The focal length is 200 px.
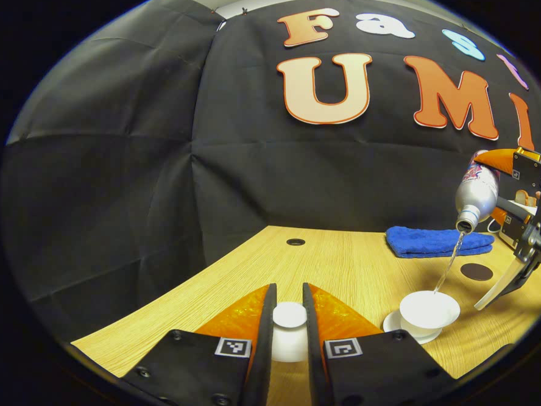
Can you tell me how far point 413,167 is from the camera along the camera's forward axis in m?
0.471

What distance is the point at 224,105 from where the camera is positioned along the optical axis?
24.05 inches

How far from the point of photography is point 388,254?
0.439 meters

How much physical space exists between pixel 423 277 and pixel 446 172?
0.387m

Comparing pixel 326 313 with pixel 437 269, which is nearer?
pixel 326 313

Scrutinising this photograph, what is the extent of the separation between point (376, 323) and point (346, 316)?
0.644 feet

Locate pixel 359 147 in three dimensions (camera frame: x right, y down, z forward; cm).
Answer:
(26.9, -19.7, 53.3)

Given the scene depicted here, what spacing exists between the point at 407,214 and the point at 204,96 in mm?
868

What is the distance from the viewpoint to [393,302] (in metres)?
0.242

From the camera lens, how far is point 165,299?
0.261 metres

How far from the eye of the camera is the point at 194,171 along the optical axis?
67.4cm

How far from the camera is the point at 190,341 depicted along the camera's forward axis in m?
0.060

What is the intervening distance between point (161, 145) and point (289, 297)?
1.885ft

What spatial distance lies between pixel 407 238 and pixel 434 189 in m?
0.207

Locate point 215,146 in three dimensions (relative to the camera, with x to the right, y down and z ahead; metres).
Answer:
(-0.199, -0.230, 0.651)

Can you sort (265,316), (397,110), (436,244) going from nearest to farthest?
(265,316) → (436,244) → (397,110)

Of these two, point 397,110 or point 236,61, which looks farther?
point 236,61

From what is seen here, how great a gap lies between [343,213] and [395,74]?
58.2cm

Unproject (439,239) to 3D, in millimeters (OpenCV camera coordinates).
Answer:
(493, 120, 403)

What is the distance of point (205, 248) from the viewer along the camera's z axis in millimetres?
760

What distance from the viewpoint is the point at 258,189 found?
0.676 m

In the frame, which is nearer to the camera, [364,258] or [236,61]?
[364,258]

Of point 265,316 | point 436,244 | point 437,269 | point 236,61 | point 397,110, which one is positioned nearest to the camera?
point 265,316
